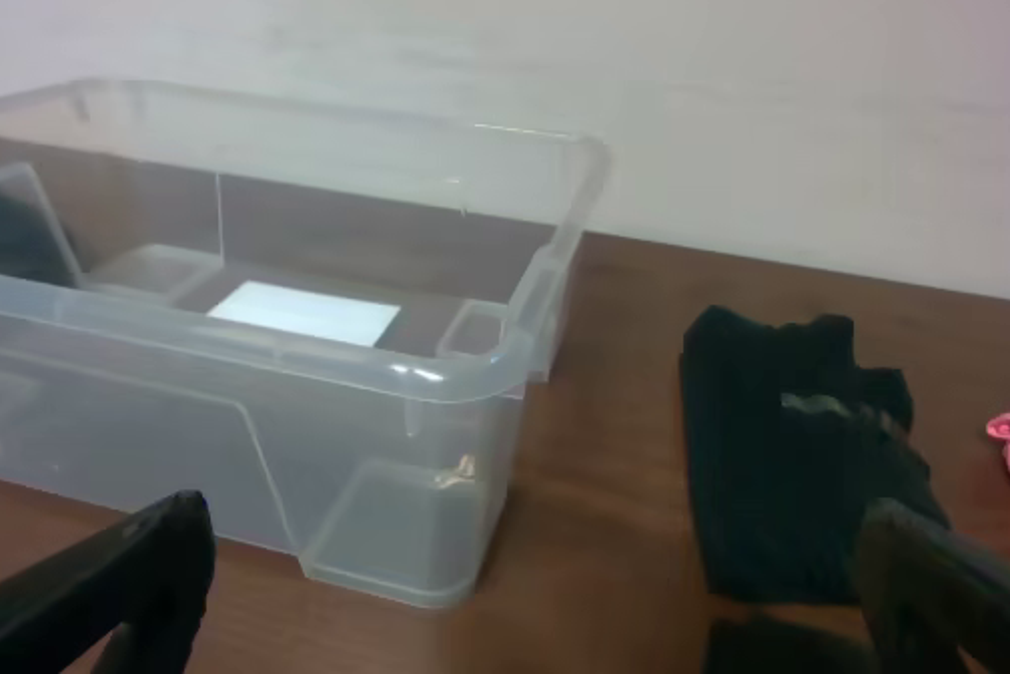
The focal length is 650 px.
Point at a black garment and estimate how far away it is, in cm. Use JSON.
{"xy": [800, 420], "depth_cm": 33.5}
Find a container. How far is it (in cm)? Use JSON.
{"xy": [233, 281], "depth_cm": 47.2}
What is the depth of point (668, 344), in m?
0.463
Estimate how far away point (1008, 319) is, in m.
0.527
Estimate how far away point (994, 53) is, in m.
0.493
